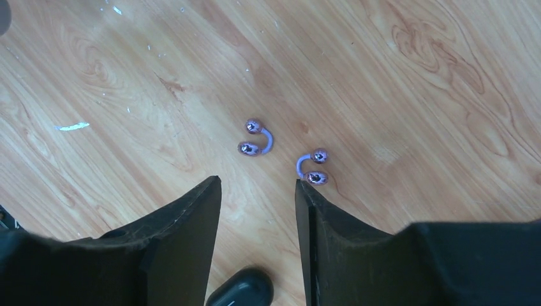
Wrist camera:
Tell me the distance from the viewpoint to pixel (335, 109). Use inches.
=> Looks like 8.4 in.
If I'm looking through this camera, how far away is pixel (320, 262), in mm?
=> It's roughly 76 mm from the lens.
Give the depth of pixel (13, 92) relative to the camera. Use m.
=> Depth: 0.238 m.
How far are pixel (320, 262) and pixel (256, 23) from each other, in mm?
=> Just about 187 mm.
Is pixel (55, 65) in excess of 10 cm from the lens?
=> Yes
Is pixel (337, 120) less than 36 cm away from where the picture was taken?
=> Yes
